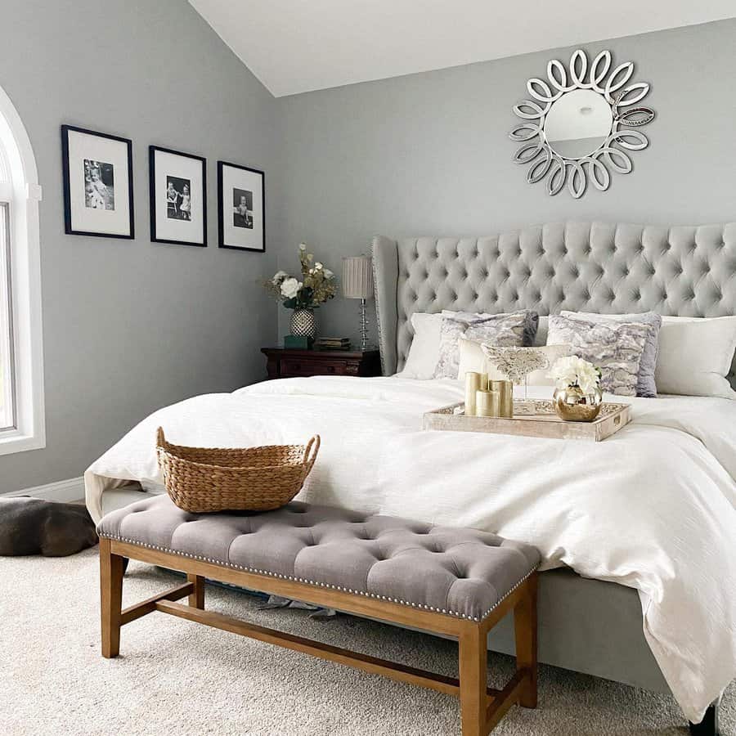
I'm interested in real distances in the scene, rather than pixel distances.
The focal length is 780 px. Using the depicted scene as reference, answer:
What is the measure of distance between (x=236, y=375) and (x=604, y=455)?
3.56 m

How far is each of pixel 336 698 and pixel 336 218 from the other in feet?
12.5

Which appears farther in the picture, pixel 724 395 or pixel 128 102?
pixel 128 102

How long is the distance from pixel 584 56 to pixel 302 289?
2.26 metres

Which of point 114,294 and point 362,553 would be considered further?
point 114,294

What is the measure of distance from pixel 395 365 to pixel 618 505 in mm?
3090

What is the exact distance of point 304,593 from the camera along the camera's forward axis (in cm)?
212

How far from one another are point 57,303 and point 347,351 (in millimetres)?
1872

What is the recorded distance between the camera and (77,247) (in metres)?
4.27

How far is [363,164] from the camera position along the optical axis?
5.36 m

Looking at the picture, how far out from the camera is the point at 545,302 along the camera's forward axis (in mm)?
4590

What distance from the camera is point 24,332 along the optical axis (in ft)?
13.4

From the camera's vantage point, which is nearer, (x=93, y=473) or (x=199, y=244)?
(x=93, y=473)

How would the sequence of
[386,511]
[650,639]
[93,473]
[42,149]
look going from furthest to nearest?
[42,149], [93,473], [386,511], [650,639]

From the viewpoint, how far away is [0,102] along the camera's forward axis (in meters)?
3.85

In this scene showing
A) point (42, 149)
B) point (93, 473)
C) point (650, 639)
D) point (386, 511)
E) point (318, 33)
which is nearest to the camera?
point (650, 639)

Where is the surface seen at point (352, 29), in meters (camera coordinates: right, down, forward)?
(-0.10, -2.11, 4.89)

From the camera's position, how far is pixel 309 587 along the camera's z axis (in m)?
2.10

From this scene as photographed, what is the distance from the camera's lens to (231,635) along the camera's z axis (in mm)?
2695

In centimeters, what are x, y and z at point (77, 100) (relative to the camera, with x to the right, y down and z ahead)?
(-156, -144, 421)

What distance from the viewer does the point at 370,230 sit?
538 cm

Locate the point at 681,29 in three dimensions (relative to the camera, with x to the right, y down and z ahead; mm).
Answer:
(1707, -1841, 4270)

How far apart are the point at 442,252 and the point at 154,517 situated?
9.80 ft
